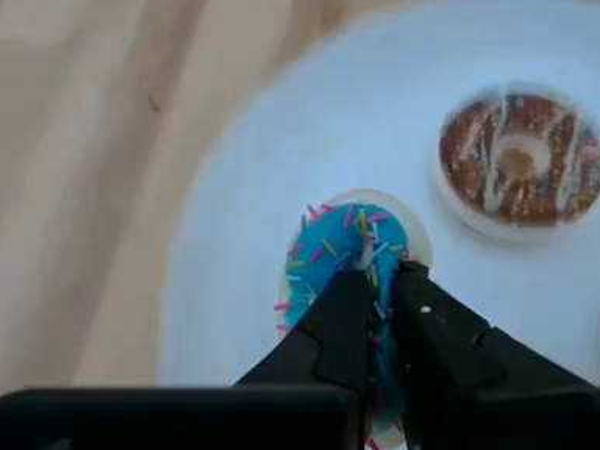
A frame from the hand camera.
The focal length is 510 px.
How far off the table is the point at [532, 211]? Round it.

Its height is 2 cm.

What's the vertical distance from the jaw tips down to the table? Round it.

The tips are 3 cm up.

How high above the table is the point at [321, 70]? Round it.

It's 2 cm up.

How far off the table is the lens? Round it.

The camera is at 14 cm.

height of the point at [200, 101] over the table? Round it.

Its height is 0 cm.

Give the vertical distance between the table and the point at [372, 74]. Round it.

Its height is 2 cm.

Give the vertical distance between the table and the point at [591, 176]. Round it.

It's 2 cm up.

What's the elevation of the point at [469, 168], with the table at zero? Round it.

Its height is 2 cm.

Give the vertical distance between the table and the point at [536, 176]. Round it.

It's 2 cm up.

